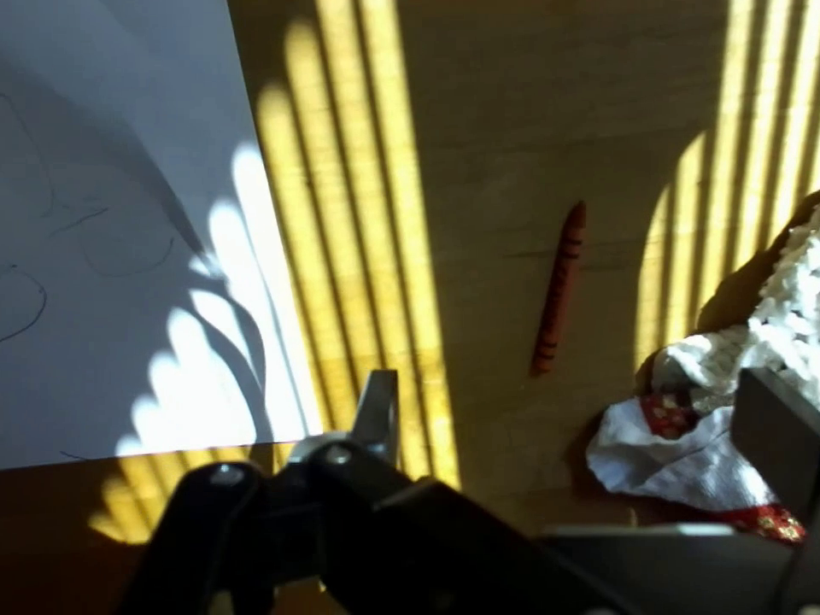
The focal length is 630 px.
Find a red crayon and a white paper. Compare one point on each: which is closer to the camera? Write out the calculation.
Red crayon: at (559, 291), depth ~ 28.5 cm
White paper: at (73, 196), depth ~ 25.5 cm
Depths: 25.5 < 28.5
Answer: white paper
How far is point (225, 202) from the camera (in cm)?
26.1
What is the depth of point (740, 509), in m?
0.306
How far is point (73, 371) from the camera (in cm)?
29.1
